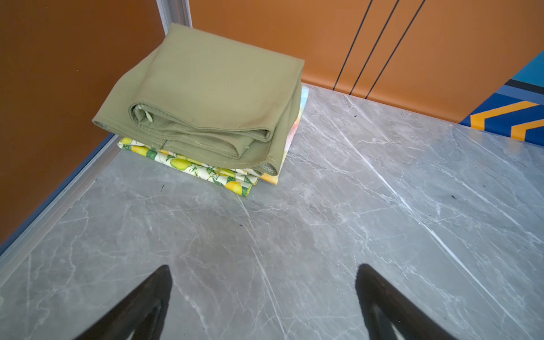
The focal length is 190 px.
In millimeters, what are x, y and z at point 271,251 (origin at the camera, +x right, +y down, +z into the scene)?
(6, 85, 203)

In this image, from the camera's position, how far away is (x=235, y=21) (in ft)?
1.215

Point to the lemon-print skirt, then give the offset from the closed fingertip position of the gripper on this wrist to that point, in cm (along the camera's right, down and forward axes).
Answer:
(187, 165), offset (-9.6, -5.2, 13.8)

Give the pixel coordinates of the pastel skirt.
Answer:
(294, 126)

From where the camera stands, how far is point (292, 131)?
0.295 metres

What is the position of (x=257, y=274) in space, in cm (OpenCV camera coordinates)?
(-0.9, 10.0, 18.9)

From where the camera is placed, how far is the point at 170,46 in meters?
0.257

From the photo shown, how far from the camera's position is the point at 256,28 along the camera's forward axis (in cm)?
37.1

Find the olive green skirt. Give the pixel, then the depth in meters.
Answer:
(212, 97), 0.231 meters

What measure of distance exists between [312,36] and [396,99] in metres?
0.219

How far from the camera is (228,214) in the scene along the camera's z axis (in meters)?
0.220

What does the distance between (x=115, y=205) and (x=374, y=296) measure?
9.74 inches

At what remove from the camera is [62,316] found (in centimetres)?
15.5

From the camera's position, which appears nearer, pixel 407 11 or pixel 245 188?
pixel 245 188

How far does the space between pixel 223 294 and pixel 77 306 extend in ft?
0.394

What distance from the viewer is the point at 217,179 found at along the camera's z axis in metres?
0.226

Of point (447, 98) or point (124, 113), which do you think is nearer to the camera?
point (124, 113)

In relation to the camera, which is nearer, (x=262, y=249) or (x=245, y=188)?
(x=262, y=249)

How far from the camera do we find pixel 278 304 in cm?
17.8

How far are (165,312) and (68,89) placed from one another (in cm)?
28.6
